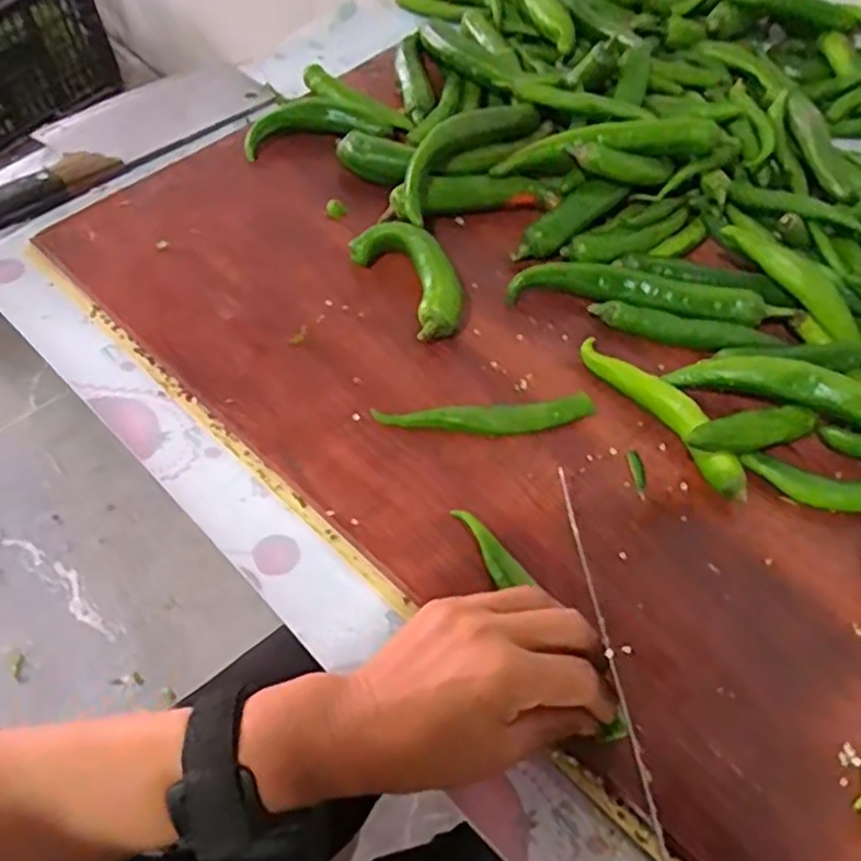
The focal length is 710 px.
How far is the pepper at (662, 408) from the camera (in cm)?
43.9
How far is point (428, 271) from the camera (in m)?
0.465
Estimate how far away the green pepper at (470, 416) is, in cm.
43.0
